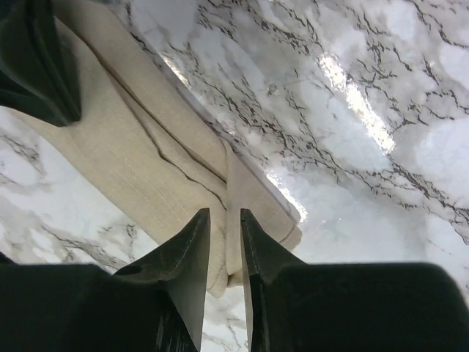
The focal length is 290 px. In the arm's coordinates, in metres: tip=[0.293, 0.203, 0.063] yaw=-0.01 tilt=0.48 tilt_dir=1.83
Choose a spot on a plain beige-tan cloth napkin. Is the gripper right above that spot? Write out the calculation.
Plain beige-tan cloth napkin: pixel (139, 143)
Going straight down, the gripper lands at: (234, 185)
Offset right in the image ≈ -0.060 m
Offset up in the image ≈ 0.026 m
Image right, in the arm's axes = (cos(yaw), sin(yaw)) = (cos(-0.01), sin(-0.01)) = (1.000, -0.010)
Image up, in the arm's axes = (-sin(yaw), cos(yaw)) = (0.010, 1.000)
Move = offset right × image right + offset up × image up = -0.060 × (1.000, -0.010) + 0.026 × (0.010, 1.000) = (-0.060, 0.027) m
New position = tip + move = (0.293, 0.203) + (-0.060, 0.027) = (0.233, 0.230) m
Distance to move = √((-0.060)² + 0.027²) = 0.066 m
Lined up (within 0.02 m)? 0.066 ≥ 0.02, so no
